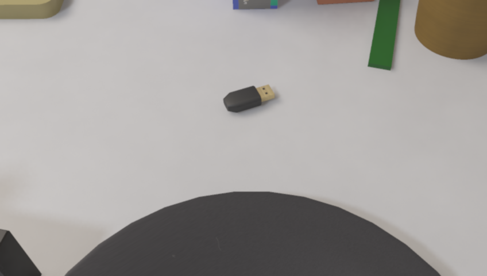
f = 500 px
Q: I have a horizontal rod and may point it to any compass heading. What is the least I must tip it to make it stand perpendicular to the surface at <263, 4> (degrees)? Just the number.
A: 0
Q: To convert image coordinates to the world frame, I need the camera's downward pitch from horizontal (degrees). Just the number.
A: 50
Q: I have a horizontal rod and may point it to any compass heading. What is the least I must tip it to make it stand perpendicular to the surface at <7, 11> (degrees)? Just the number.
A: 0
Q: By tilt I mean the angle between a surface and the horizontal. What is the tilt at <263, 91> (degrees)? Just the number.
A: 0
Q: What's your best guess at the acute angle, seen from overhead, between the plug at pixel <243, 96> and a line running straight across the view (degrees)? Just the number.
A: 22
